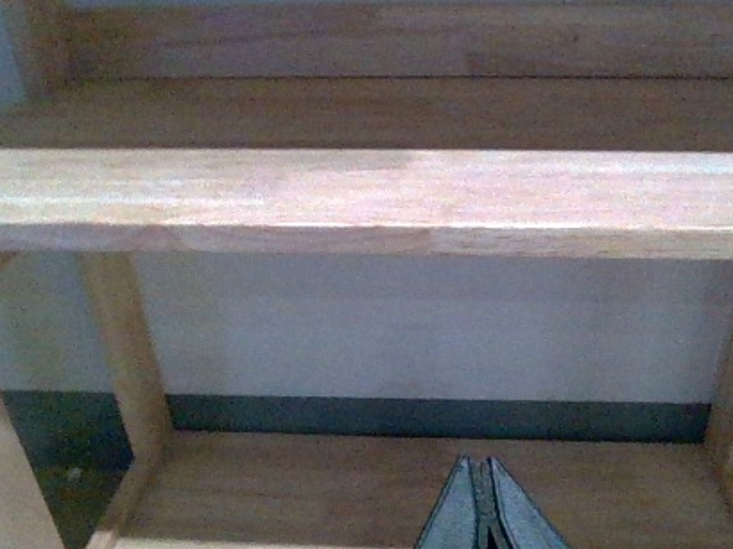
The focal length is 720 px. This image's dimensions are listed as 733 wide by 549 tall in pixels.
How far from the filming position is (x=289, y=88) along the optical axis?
0.587 metres

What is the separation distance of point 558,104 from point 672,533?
0.454m

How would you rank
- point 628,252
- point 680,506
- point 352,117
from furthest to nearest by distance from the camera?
point 680,506 → point 352,117 → point 628,252

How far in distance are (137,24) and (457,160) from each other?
0.340m

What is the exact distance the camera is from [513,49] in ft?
1.932

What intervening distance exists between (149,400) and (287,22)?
44.8 cm

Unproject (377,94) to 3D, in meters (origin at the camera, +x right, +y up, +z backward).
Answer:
(0.009, 0.139, -0.567)

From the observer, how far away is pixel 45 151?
1.567 ft

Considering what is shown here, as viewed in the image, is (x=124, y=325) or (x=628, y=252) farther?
(x=124, y=325)

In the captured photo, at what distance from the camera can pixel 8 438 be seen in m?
0.549

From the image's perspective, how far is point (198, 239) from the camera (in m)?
0.374

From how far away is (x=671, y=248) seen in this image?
345 mm

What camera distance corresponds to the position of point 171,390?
854 mm

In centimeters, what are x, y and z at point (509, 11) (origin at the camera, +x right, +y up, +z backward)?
(11.6, 21.0, -58.0)

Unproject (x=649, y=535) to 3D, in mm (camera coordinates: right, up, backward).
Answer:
(288, -265, -690)

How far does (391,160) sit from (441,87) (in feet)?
0.548

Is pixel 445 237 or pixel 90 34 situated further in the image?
pixel 90 34

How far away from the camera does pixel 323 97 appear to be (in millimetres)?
563

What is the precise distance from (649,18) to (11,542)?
2.125ft

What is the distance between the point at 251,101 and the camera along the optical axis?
22.07 inches

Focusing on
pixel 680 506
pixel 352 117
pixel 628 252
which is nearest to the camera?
pixel 628 252

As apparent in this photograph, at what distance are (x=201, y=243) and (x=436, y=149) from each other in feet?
0.536
